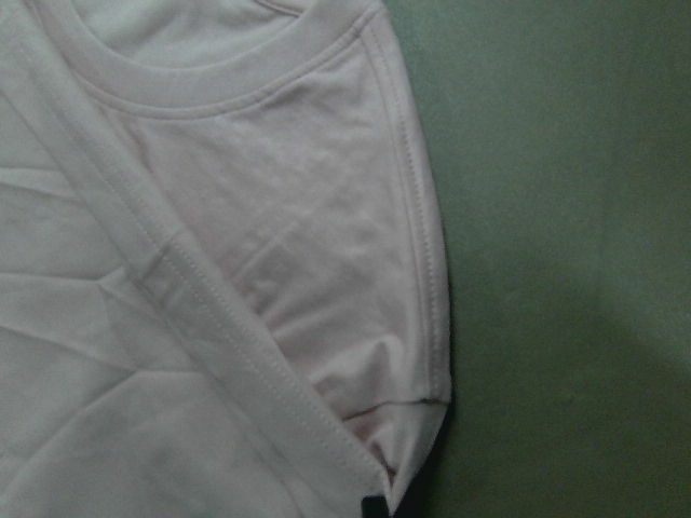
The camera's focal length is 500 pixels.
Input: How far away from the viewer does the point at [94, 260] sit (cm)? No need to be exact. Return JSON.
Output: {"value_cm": 18}
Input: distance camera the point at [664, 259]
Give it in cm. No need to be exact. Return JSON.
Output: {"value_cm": 15}
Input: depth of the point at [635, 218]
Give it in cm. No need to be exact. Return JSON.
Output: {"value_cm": 15}
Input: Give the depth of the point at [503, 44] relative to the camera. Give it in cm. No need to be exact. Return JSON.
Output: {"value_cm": 17}
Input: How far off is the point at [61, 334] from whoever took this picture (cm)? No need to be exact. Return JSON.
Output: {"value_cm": 18}
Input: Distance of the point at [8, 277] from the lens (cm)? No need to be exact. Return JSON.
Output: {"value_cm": 19}
